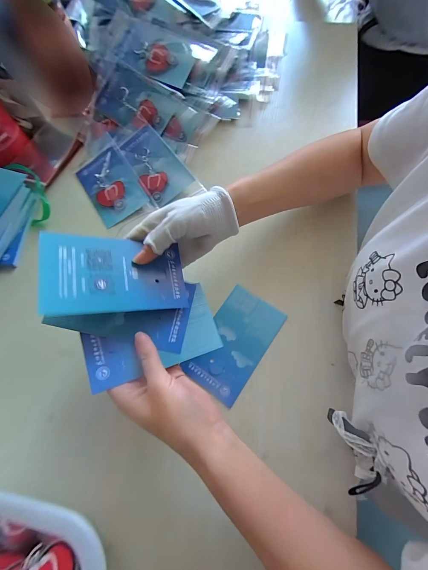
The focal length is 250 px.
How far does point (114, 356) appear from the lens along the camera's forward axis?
244 millimetres

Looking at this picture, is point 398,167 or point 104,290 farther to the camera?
point 398,167

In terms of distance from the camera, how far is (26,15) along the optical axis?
1.201 ft

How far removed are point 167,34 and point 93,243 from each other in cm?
44.4

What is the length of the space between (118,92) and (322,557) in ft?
2.171

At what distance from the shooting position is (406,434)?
0.182 metres

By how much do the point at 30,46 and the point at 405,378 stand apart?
65.2 cm

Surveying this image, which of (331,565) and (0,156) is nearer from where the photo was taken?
(331,565)

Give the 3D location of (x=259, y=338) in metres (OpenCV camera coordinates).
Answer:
(0.058, 0.068, 0.320)

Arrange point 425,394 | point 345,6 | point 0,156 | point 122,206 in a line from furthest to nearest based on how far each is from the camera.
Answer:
point 345,6
point 0,156
point 122,206
point 425,394

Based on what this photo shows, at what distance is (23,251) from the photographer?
383mm

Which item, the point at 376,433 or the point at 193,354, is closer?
the point at 376,433

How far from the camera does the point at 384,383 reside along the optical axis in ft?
0.649

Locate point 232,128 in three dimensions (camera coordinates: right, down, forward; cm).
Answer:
(3.2, -27.9, 44.9)

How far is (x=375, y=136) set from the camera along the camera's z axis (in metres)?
0.284

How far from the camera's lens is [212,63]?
1.414 feet

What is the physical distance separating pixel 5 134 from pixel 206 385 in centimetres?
52.0

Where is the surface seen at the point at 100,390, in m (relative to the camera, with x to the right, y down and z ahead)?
(-0.102, 0.095, 0.227)

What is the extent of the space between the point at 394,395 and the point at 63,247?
11.90 inches

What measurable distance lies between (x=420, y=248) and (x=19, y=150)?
1.988 feet

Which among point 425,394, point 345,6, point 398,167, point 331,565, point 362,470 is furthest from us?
point 345,6

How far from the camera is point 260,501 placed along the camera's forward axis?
201mm

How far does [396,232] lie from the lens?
218mm
